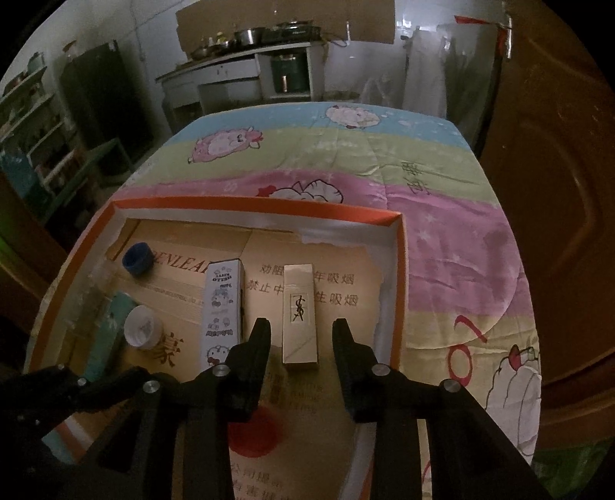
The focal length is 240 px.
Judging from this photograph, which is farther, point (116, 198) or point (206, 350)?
point (116, 198)

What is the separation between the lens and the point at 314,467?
0.090 meters

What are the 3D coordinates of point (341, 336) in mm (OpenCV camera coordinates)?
(17, 33, 103)

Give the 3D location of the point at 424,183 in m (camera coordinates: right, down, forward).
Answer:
(0.124, -0.082, 0.210)

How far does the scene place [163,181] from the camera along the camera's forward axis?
0.267 metres

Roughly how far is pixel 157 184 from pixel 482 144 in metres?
1.062

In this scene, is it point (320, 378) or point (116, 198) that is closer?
point (320, 378)

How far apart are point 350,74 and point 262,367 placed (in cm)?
192.2

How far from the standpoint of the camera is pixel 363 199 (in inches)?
7.81

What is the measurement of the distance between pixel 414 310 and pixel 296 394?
8.8 centimetres

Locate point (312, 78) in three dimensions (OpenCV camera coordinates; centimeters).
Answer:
(5.4, -110.1, 110.2)

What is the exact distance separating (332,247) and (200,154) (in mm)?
258

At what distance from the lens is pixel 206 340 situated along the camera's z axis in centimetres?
12.1

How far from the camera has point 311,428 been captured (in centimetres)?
10.3

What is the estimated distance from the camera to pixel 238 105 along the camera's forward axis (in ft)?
5.018

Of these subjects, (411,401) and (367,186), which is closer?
(411,401)

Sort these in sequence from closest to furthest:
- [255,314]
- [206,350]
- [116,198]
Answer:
[206,350] → [255,314] → [116,198]

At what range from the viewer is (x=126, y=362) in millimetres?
128

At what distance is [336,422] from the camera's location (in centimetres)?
10.3

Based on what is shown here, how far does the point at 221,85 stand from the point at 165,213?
1842 mm

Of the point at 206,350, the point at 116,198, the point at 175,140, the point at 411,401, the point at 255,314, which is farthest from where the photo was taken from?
the point at 175,140

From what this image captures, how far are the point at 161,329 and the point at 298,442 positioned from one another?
0.373ft

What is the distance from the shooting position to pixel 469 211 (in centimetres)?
18.3
